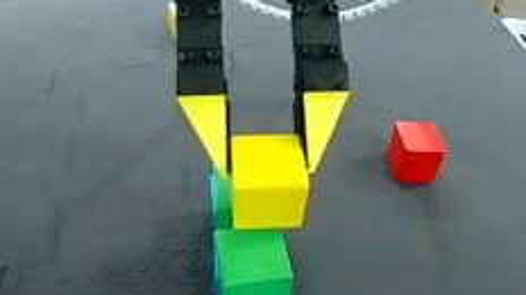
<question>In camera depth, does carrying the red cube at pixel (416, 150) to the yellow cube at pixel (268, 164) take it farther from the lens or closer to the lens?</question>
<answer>closer</answer>
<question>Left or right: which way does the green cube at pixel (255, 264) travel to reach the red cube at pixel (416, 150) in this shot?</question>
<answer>right</answer>
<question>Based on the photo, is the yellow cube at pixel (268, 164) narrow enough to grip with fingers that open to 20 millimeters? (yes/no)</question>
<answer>no</answer>
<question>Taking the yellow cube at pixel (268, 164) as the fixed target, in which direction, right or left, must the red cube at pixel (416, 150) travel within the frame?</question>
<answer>left</answer>
